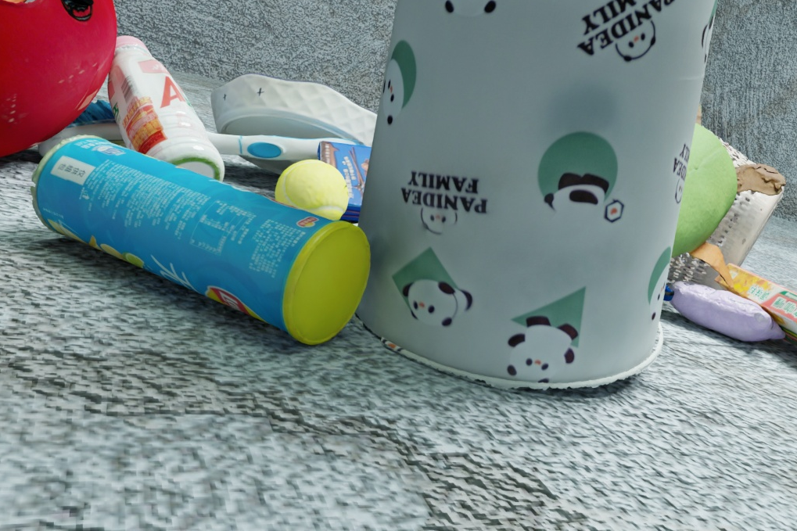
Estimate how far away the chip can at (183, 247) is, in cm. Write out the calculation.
Edge pixels: (42, 158), (360, 301)
True size across the line of sight ≈ 21.2 cm
Size in pixels = √((360 − 42)² + (301 − 158)²) = 349 px
Focal length ≈ 720 px
Depth = focal length × true size / size in pixels = 720 × 21.2 / 349 = 43.7 cm
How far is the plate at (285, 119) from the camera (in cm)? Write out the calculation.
Edge pixels: (212, 111), (373, 136)
True size across the line of sight ≈ 19.1 cm
Size in pixels = √((373 − 212)² + (136 − 111)²) = 163 px
Depth = focal length × true size / size in pixels = 720 × 19.1 / 163 = 84.4 cm
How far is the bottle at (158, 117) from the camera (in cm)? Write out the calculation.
Edge pixels: (120, 35), (211, 178)
True size across the line of sight ≈ 15.4 cm
Size in pixels = √((211 − 120)² + (178 − 35)²) = 169 px
Depth = focal length × true size / size in pixels = 720 × 15.4 / 169 = 65.6 cm
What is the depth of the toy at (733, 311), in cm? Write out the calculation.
Edge pixels: (667, 288), (785, 336)
True size across the line of sight ≈ 11.7 cm
Size in pixels = √((785 − 667)² + (336 − 288)²) = 127 px
Depth = focal length × true size / size in pixels = 720 × 11.7 / 127 = 66.3 cm
